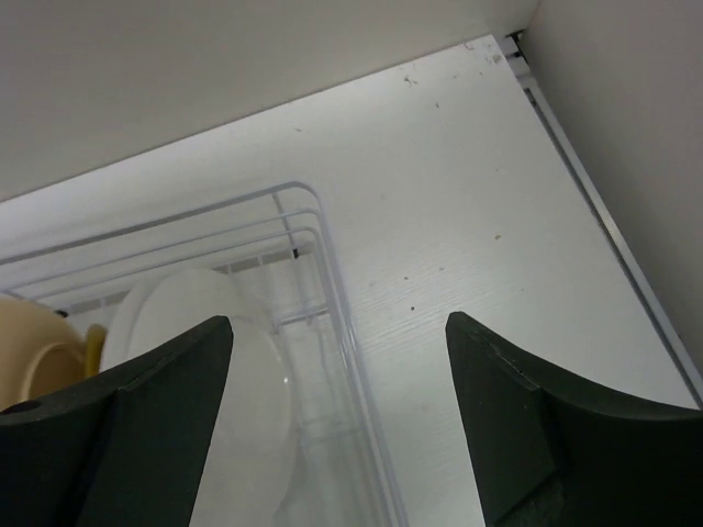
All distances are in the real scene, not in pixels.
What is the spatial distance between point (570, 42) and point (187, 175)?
423 millimetres

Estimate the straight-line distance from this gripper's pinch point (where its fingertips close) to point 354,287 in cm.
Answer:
26.7

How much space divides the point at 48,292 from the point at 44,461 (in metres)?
0.44

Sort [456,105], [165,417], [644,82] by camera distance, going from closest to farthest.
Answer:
[165,417] < [644,82] < [456,105]

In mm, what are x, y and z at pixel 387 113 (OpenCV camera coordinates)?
(36, -163, 462)

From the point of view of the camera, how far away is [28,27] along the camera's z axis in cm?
30.0

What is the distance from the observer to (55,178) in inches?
17.58

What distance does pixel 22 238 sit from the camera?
437mm

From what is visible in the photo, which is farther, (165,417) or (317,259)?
(317,259)

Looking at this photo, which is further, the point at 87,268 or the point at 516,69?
the point at 516,69

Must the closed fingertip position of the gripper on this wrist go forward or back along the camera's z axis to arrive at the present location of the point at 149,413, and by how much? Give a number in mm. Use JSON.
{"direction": "back", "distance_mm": 58}

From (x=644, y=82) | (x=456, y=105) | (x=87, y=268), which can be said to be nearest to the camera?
(x=644, y=82)

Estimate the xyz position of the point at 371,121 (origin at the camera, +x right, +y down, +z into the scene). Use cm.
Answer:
(1.9, -15.4, 46.1)

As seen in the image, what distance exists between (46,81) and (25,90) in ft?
0.06

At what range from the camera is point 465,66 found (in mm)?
475

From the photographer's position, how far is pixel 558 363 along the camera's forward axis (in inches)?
15.48

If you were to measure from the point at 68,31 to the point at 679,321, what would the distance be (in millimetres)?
571

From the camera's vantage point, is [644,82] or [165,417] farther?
[644,82]

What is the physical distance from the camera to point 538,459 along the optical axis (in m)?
0.07

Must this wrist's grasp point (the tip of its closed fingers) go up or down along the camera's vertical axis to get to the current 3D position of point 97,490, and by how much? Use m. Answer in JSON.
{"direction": "down", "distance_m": 0.018}

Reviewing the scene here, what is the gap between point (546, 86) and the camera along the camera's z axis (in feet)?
1.62

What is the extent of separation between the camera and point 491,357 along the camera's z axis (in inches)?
3.93

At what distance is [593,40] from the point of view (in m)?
0.42

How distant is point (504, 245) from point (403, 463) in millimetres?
223

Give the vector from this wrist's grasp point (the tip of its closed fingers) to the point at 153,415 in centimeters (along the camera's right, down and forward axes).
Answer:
(-3.7, 1.2, -5.7)

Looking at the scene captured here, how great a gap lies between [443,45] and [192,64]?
0.27m

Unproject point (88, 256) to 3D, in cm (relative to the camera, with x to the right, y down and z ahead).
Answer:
(-26.5, -1.0, 43.0)
